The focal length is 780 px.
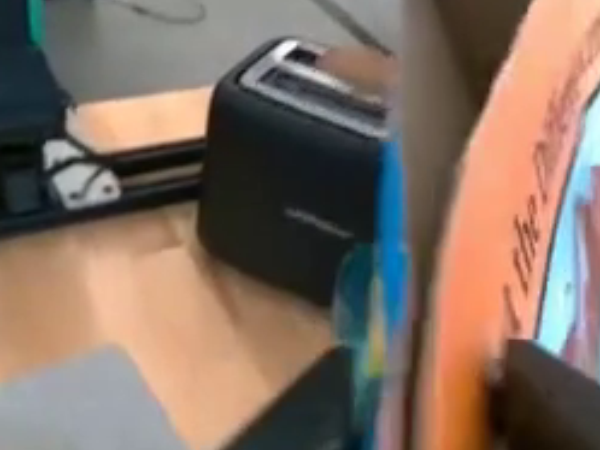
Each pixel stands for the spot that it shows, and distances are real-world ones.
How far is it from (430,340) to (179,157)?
0.741 m

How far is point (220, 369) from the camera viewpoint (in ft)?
2.045

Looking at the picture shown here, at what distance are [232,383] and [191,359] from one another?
40mm

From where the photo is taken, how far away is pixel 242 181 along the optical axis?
2.096 feet

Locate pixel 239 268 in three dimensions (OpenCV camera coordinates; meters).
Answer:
(-0.052, 0.039, 0.697)

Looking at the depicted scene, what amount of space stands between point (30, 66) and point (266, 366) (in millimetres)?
296

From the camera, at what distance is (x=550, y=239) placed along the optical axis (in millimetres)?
127

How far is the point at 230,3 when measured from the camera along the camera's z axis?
3.236m

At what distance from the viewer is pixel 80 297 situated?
66.7 cm

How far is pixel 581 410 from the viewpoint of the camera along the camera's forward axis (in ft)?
0.256

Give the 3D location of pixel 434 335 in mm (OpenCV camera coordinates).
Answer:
(16, 13, 92)

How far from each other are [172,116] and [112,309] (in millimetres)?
302

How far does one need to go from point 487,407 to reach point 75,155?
69.1 centimetres

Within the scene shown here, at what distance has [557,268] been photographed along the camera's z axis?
12.9 cm

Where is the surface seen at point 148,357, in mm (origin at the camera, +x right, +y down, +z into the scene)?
(-118, 105, 624)

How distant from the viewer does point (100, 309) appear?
65.7cm

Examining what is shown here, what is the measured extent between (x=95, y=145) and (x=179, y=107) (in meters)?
0.126

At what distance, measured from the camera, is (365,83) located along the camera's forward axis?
2.098 feet
